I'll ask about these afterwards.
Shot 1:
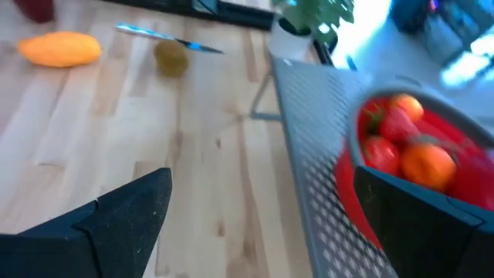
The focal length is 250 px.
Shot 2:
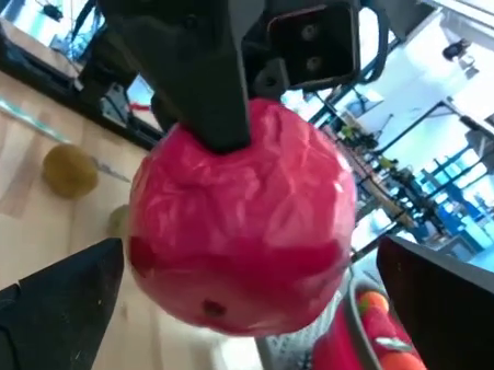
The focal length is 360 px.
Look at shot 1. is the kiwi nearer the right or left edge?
left
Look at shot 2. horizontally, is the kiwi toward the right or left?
left
